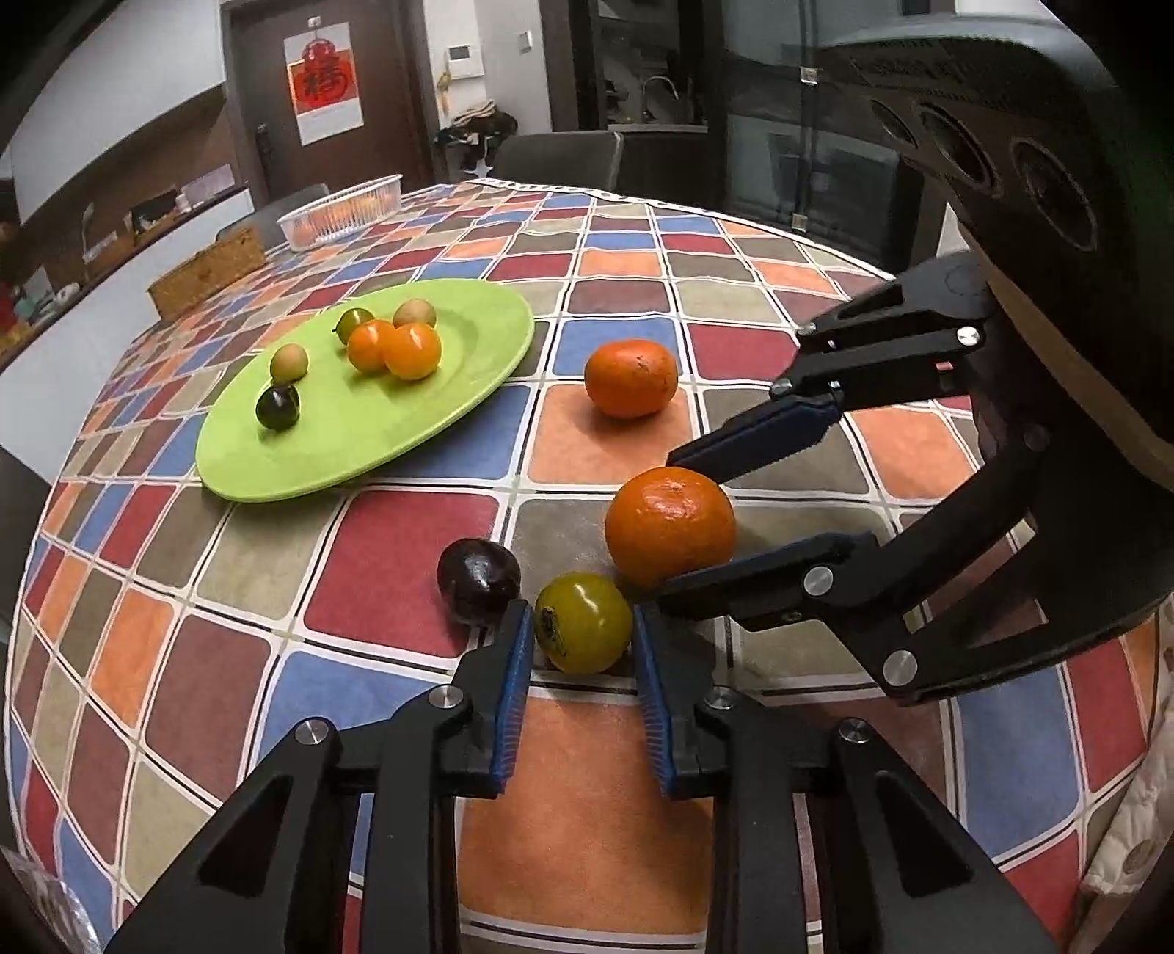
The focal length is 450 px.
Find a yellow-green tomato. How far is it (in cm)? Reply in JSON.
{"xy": [580, 610], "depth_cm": 11.5}
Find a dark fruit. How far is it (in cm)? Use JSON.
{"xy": [478, 574], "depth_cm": 12.7}
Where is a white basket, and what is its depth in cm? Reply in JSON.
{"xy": [332, 216], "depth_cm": 60.2}
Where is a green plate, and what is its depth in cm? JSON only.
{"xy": [356, 422], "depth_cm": 21.2}
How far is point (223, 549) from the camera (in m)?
0.166
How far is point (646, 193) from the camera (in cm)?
191.3
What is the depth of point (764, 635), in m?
0.129
